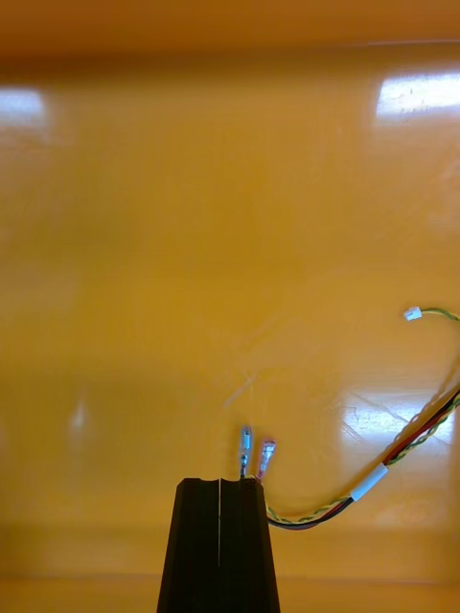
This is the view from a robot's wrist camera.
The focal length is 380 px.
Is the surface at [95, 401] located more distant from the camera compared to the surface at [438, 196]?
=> yes
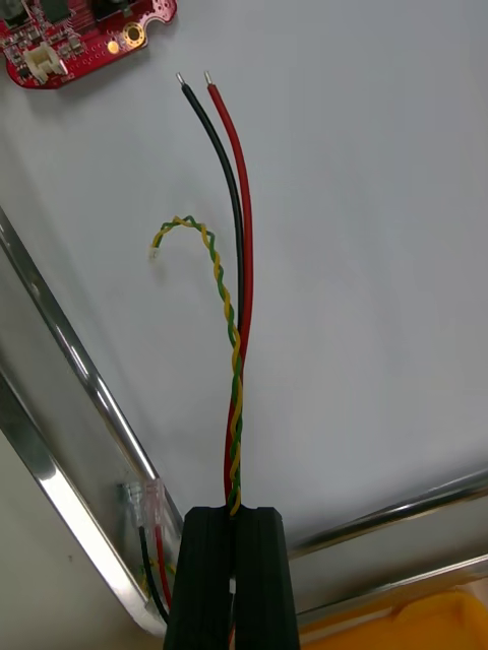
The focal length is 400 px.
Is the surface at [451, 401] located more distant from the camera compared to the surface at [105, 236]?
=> yes
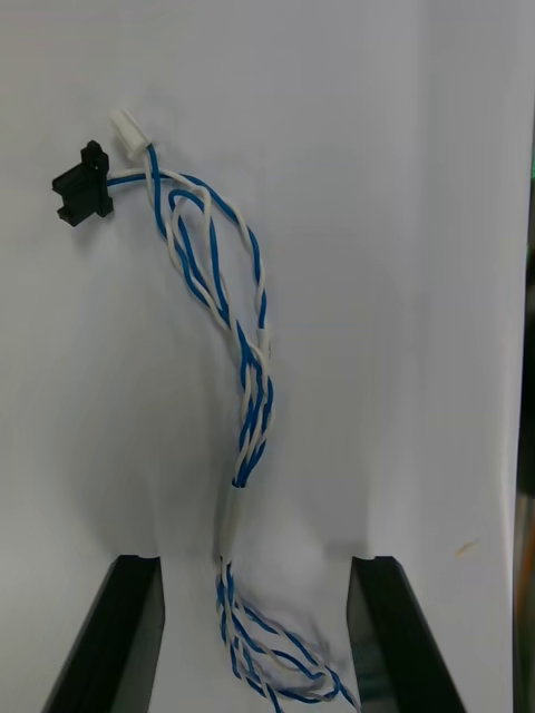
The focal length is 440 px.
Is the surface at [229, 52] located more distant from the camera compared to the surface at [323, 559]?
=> no
